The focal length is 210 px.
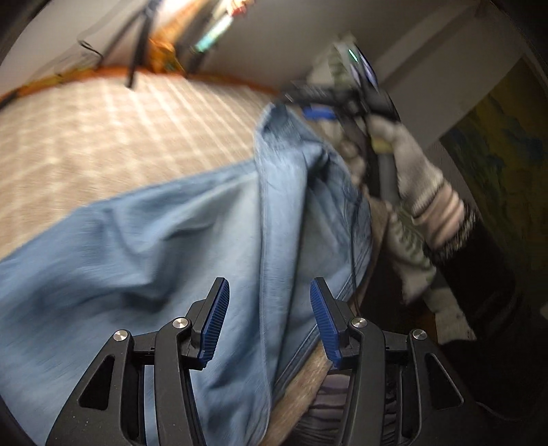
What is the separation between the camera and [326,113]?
152 millimetres

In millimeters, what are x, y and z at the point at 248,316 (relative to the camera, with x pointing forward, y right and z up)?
(150, -17, -66)

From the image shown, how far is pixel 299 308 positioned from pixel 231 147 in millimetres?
261

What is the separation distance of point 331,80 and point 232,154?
0.507m

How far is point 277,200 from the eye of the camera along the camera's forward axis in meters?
0.222

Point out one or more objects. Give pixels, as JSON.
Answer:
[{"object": "pants", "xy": [144, 247]}]

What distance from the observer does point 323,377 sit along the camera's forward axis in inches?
6.03

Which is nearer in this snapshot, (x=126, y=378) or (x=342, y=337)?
(x=126, y=378)

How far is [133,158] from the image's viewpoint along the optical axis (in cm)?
21.2

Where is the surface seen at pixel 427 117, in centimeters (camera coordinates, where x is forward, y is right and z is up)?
(92.4, 100.0, 71.0)

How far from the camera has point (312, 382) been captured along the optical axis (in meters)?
0.148

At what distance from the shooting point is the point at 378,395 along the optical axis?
0.041 meters

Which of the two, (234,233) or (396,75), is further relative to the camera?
(396,75)

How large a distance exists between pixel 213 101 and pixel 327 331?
17.82 inches

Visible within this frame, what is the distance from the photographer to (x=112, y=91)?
247 mm

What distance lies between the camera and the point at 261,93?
1.738 ft

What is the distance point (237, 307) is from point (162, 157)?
20.8 centimetres

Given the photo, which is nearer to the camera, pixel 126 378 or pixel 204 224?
pixel 126 378
